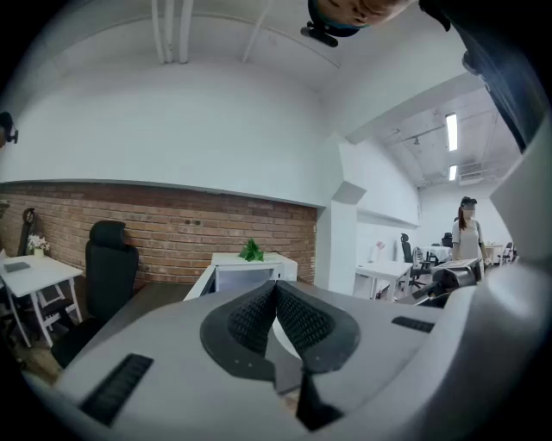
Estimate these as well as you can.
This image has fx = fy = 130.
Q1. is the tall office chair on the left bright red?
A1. no, it's black

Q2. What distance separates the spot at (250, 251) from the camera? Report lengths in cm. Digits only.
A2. 66.6

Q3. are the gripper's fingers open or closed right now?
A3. tips look closed together

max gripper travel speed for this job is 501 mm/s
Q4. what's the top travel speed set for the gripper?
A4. 501 mm/s

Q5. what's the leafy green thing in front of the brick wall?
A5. a plant

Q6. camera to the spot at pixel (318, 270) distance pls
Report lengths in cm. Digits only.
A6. 116.2

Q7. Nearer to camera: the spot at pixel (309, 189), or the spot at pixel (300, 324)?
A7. spot at pixel (300, 324)

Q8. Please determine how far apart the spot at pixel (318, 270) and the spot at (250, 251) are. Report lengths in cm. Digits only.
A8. 80.6

